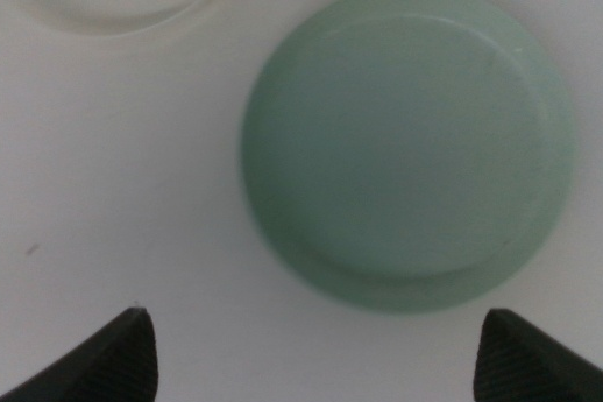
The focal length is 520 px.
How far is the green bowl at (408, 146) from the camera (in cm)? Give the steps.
Physical size: about 18.3 cm
Opposite edges: (241, 155), (573, 155)
Apparent size = 573 - 241 = 332 px
Depth = focal length * physical size / apparent size = 520 * 18.3 / 332 = 28.7 cm
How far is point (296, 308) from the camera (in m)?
0.295
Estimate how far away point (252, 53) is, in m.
0.321
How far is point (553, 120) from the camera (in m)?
0.290
